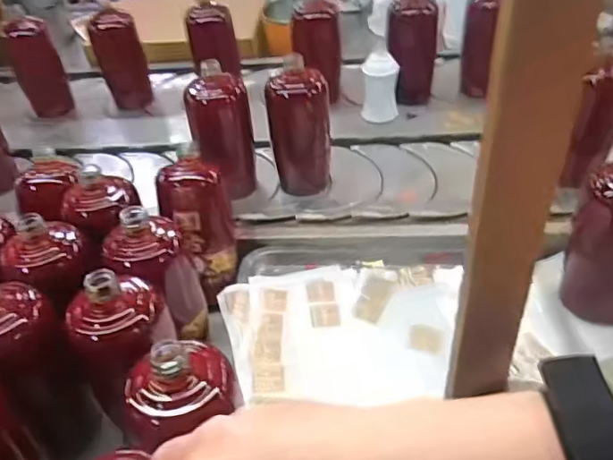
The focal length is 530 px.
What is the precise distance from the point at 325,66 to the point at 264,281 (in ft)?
1.494

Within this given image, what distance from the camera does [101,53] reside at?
94.4 cm

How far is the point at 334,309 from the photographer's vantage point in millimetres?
624

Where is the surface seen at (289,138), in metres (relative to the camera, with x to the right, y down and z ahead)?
(-0.022, -0.123, 0.714)

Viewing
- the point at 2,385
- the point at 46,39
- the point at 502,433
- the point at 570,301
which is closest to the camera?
the point at 502,433

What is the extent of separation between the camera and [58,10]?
1326 mm

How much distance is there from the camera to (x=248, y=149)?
29.24 inches

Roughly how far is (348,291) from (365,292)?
21 millimetres

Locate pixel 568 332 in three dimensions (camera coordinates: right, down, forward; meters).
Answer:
(0.278, 0.109, 0.563)

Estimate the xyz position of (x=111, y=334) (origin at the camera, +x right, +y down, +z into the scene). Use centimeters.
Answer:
(-15.7, 8.4, 42.7)

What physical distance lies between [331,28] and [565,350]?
0.625 meters

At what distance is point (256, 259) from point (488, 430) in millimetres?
488

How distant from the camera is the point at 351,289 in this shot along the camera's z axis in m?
0.641

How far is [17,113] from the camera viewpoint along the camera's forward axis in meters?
1.094

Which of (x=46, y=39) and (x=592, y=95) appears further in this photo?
(x=46, y=39)

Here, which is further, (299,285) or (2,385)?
(299,285)

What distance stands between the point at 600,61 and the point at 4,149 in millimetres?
853

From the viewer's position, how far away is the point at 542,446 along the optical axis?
196mm

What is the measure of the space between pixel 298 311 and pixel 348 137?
358 millimetres

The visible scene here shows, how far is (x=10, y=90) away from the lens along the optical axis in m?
1.159

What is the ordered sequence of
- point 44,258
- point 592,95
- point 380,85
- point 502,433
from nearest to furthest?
1. point 502,433
2. point 44,258
3. point 592,95
4. point 380,85

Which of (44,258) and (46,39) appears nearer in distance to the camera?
(44,258)

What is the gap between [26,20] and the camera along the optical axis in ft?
3.092
